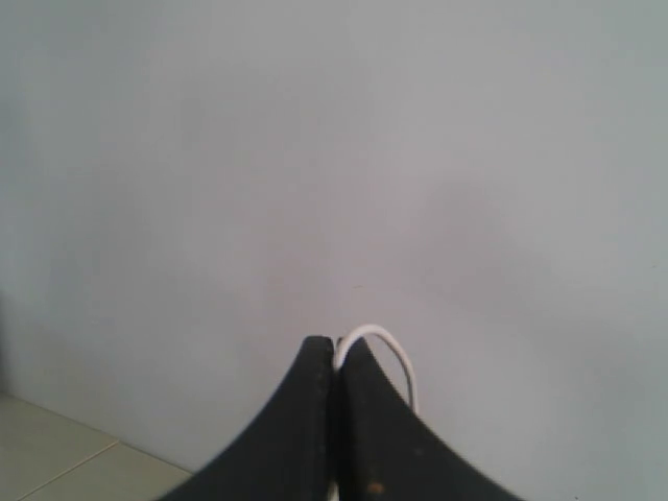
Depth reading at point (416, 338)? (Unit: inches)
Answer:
Approximately 22.8 in.
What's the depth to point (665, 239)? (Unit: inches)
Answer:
Roughly 17.2 in.
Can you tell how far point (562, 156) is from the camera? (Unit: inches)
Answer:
It's 18.3 in away.
